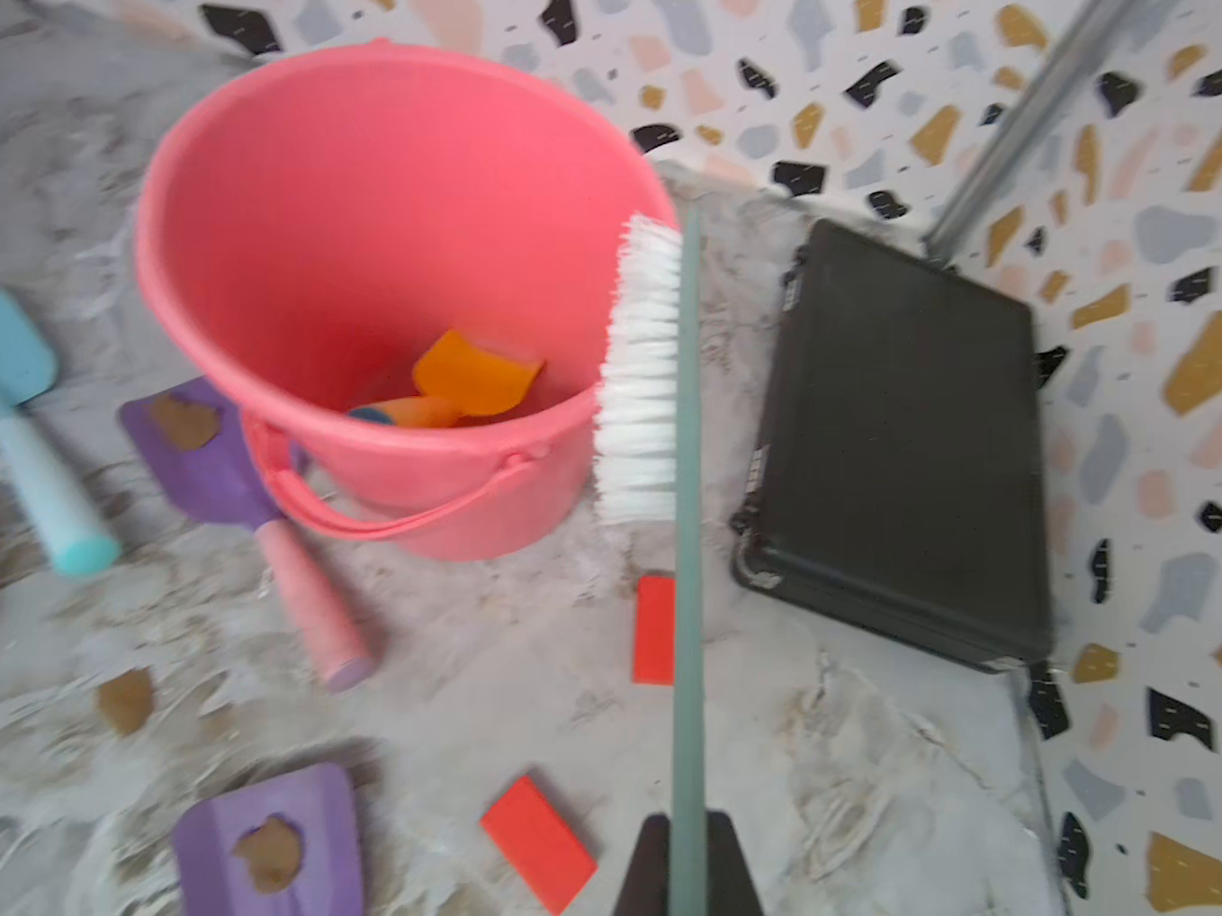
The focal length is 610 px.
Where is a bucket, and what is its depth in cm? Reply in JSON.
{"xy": [306, 201], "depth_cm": 29.4}
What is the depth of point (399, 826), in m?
0.313
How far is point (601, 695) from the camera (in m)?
0.363
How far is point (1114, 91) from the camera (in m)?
0.476
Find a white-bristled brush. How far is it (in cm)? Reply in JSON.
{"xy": [639, 367], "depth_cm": 12.1}
